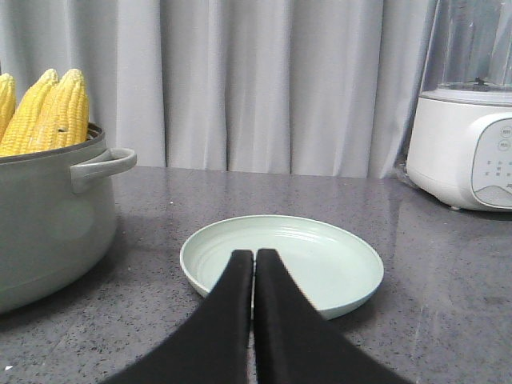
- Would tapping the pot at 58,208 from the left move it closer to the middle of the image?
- yes
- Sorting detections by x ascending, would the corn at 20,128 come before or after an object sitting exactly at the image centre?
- before
